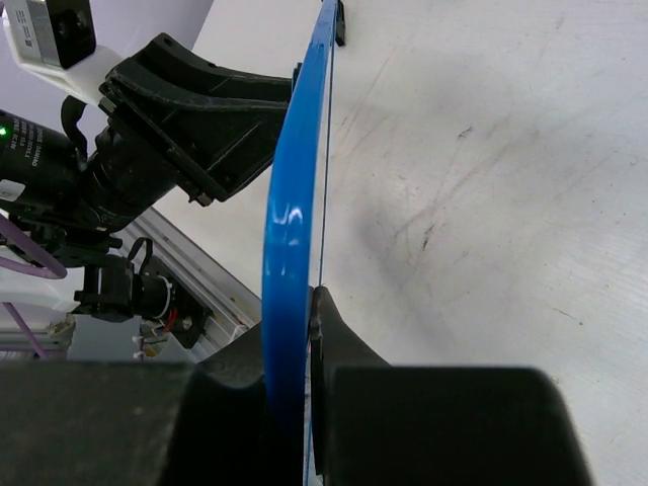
> What's the z-distance of the surface at (156, 302) from the camera? Roughly is fine. Spell it out.
five hundred eighty-four millimetres
> What's the z-distance of the surface at (539, 143) from the camera? Roughly is fine. Spell it out.
three hundred fifty-two millimetres
> What's the z-distance of the surface at (395, 332) from the camera? Roughly is fine. Spell it out.
three hundred ninety-seven millimetres
> What's the z-distance of the surface at (170, 298) from the camera? Roughly is fine. Spell it out.
six hundred millimetres
> What's the z-distance of the surface at (42, 238) from the camera? Roughly is fine. Spell it out.
three hundred six millimetres
> What's the z-distance of the surface at (594, 383) from the camera? Roughly is fine. Spell it out.
two hundred ninety-four millimetres
> How far does the surface at (574, 252) lie from the point of view of this shot? Roughly is fine. Spell it out.
three hundred nineteen millimetres
